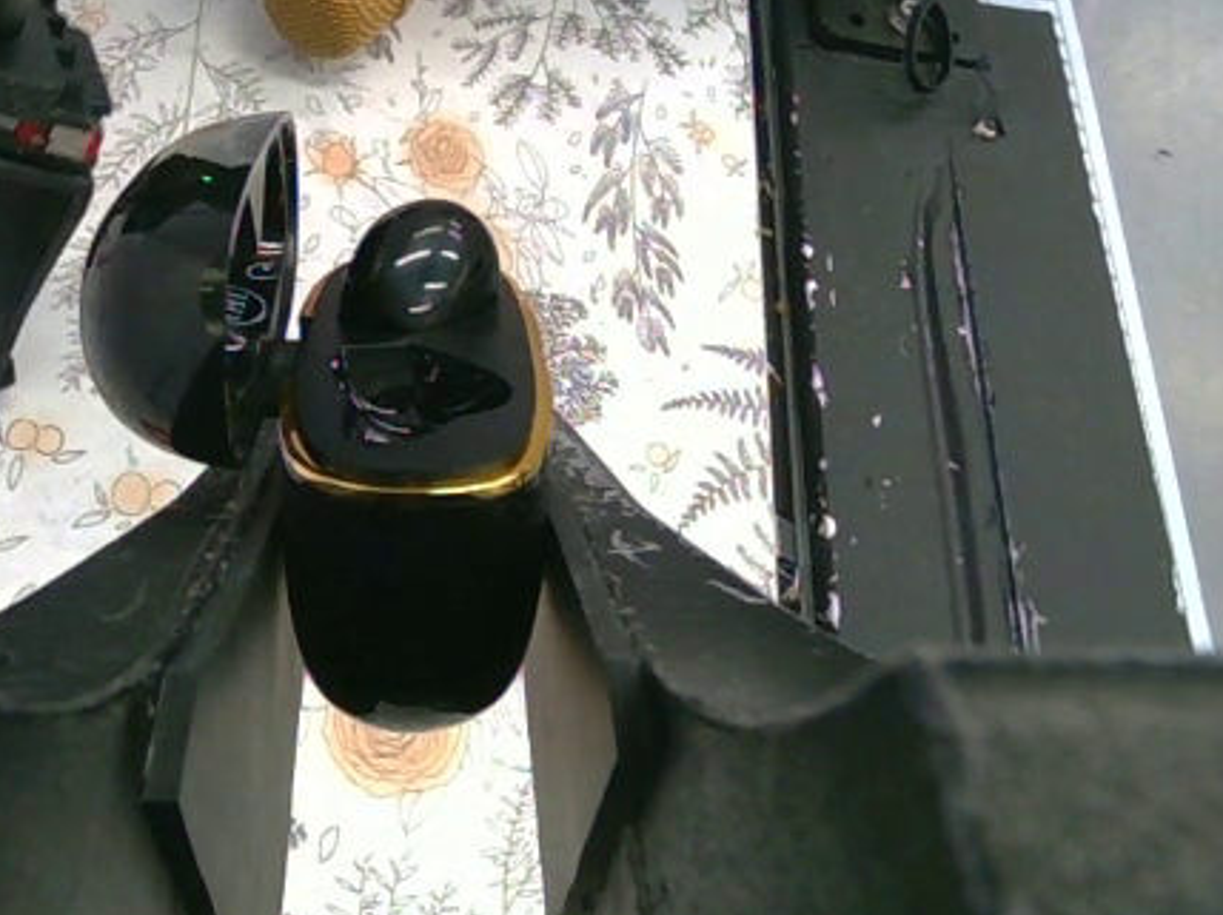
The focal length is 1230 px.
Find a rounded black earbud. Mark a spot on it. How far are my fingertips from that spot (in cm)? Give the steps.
Where the fingertips would meet: at (412, 435), depth ~ 14.9 cm
Rounded black earbud: at (420, 289), depth ~ 11.4 cm
Ahead = object depth - fingertip depth = 11.4 - 14.9 = -3.5 cm
Right of the fingertips ~ 0.1 cm
Down from the fingertips ~ -1.8 cm
Straight-line distance = sqrt(ahead**2 + right**2 + down**2) = sqrt((-3.5)**2 + 0.1**2 + (-1.8)**2) = 3.9 cm
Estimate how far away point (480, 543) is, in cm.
9.5
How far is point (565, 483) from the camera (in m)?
0.114
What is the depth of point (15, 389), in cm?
36.4
